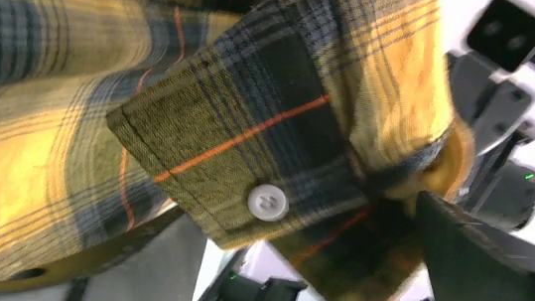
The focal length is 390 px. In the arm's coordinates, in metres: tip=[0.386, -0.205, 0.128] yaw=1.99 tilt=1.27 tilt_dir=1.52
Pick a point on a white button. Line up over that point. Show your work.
White button: pixel (267, 200)
Where the gripper would land: (76, 118)
Error right in the picture ≈ -0.007 m, after correcting for the viewing angle (in raw pixels, the point is right of the landing spot)
Error up in the picture ≈ 0.028 m, after correcting for the viewing angle (in raw pixels, the point is below the landing spot)
Picture right, in the arm's axes = (cos(yaw), sin(yaw)) = (cos(1.99), sin(1.99)) = (-0.407, 0.913)
Picture up, in the arm's axes = (-sin(yaw), cos(yaw)) = (-0.913, -0.407)
Move = error right × picture right + error up × picture up = -0.007 × (-0.407, 0.913) + 0.028 × (-0.913, -0.407) = (-0.023, -0.018) m
New position = tip + move = (0.386, -0.205) + (-0.023, -0.018) = (0.363, -0.223) m
Distance to move = √((-0.023)² + (-0.018)²) = 0.029 m
Already lined up (within 0.02 m)? 0.029 ≥ 0.02, so no
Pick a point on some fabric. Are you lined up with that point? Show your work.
Fabric: pixel (251, 48)
Where the gripper would land: (76, 118)
Error right in the picture ≈ 0.027 m
Error up in the picture ≈ 0.055 m
Picture right, in the arm's axes = (cos(yaw), sin(yaw)) = (cos(1.99), sin(1.99)) = (-0.407, 0.913)
Picture up, in the arm's axes = (-sin(yaw), cos(yaw)) = (-0.913, -0.407)
Move = error right × picture right + error up × picture up = 0.027 × (-0.407, 0.913) + 0.055 × (-0.913, -0.407) = (-0.061, 0.002) m
New position = tip + move = (0.386, -0.205) + (-0.061, 0.002) = (0.325, -0.203) m
Distance to move = √((-0.061)² + 0.002²) = 0.061 m
Lined up (within 0.02 m)? 0.061 ≥ 0.02, so no
